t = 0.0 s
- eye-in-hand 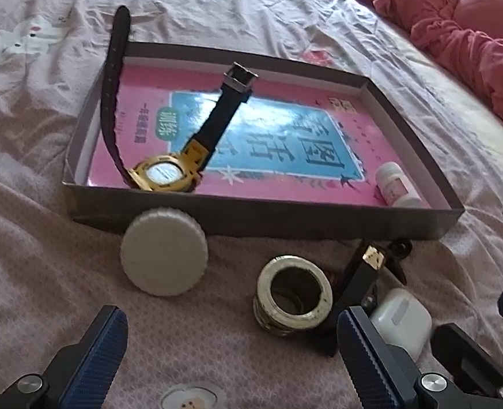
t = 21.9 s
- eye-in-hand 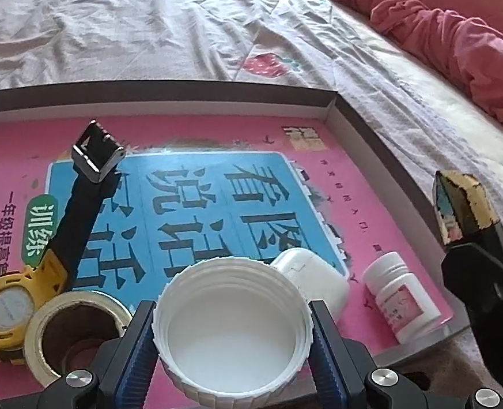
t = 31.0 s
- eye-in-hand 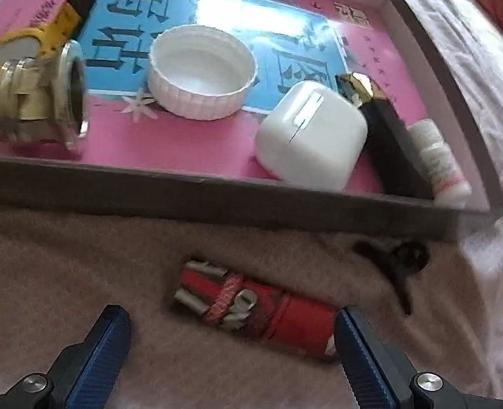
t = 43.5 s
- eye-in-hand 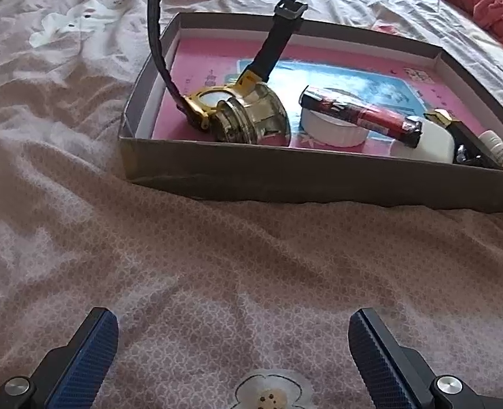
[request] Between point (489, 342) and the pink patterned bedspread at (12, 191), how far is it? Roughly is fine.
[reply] ~28 centimetres
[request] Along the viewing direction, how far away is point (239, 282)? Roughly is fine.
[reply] ~16 centimetres
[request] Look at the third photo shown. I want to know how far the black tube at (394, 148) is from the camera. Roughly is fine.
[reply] ~17 centimetres
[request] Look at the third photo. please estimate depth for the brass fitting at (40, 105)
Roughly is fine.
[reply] ~11 centimetres
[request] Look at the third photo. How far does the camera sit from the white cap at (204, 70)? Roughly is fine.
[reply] ~16 centimetres
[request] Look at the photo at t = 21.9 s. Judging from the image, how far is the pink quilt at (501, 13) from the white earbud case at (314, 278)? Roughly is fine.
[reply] ~90 centimetres
